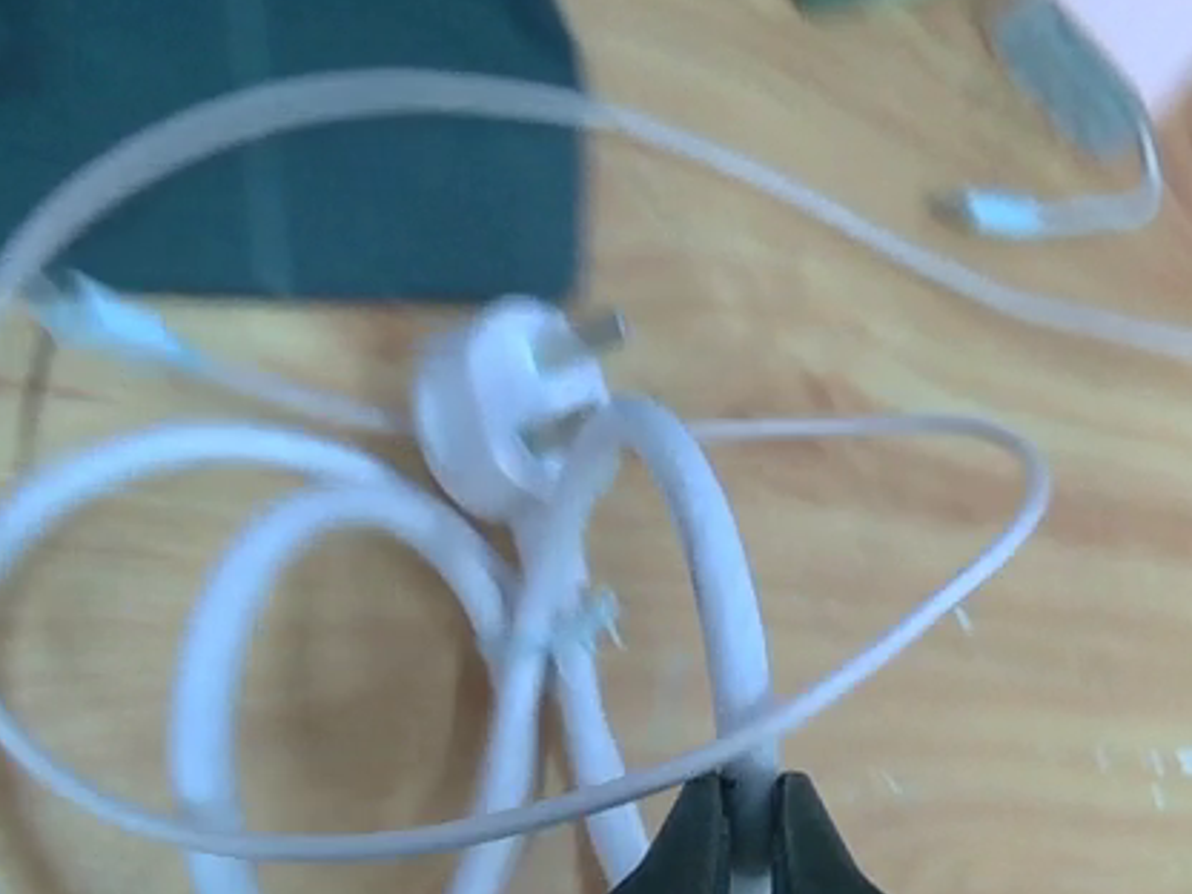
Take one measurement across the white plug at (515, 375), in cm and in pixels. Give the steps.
Actual size: about 3.9 cm
Endpoints: (483, 515), (533, 300)
Size in the image = sqrt((533 - 483)^2 + (515 - 300)^2) = 221 px
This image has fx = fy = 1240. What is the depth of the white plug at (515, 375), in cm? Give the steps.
Distance from the camera = focal length * actual size / size in the image = 1240 * 3.9 / 221 = 21.9 cm
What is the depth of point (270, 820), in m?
0.216
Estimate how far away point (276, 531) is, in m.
0.219
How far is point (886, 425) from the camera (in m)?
0.268
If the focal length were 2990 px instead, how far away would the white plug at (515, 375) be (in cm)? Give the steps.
Distance from the camera = focal length * actual size / size in the image = 2990 * 3.9 / 221 = 52.8 cm
